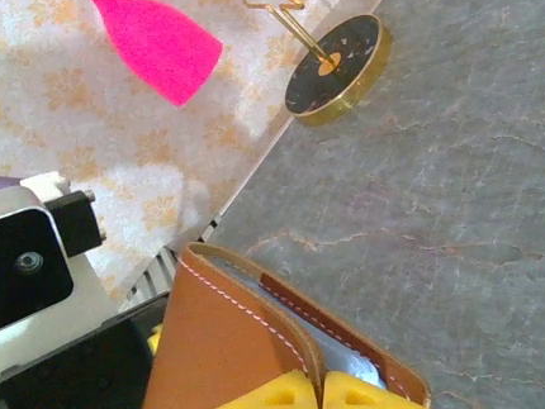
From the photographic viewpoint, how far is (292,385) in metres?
0.083

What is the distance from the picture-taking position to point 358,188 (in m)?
0.470

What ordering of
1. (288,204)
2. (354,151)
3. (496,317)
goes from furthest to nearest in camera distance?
(288,204)
(354,151)
(496,317)

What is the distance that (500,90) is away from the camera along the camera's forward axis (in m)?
0.396

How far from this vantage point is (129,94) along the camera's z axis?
64.4 centimetres

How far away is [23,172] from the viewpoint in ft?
2.071

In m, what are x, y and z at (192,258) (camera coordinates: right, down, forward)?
(-0.020, 0.014, 0.125)

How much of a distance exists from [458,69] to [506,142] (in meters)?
0.118

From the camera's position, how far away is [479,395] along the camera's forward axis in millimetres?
283

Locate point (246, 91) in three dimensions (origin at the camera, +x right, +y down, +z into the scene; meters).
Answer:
(-0.035, -0.157, 0.702)

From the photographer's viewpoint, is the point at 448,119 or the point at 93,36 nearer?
the point at 448,119

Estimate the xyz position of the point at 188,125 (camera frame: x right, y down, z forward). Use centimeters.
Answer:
(-11.2, -10.6, 68.6)

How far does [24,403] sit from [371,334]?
248 millimetres

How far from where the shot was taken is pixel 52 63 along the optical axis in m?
0.602

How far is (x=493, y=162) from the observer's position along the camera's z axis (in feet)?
1.191

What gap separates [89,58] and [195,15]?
14.0 cm

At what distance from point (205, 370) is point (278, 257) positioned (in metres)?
0.397

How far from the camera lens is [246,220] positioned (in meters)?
0.595

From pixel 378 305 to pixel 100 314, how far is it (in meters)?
0.232

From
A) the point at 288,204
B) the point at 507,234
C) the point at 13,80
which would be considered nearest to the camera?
the point at 507,234

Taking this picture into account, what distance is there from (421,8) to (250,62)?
243mm

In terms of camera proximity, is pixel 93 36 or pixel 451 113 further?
pixel 93 36

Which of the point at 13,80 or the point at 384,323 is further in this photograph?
the point at 13,80
